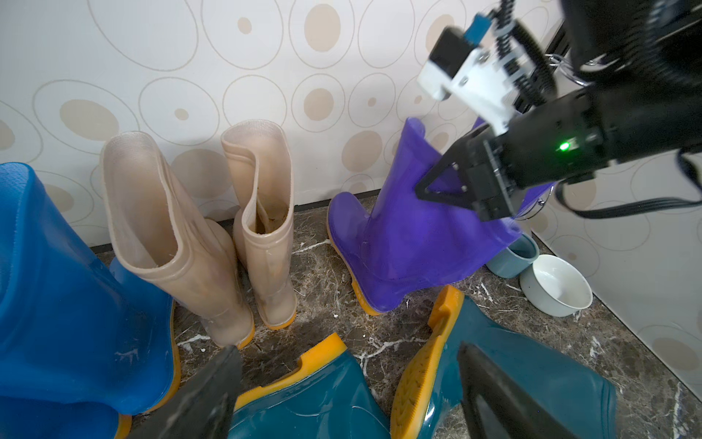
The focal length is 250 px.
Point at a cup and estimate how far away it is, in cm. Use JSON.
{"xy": [513, 254], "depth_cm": 47.0}
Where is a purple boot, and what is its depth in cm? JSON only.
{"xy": [402, 243], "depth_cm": 31.2}
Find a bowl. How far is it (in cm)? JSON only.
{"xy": [554, 284], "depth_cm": 51.6}
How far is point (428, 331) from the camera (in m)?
0.432
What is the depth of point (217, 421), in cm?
8.1
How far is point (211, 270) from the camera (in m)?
0.218
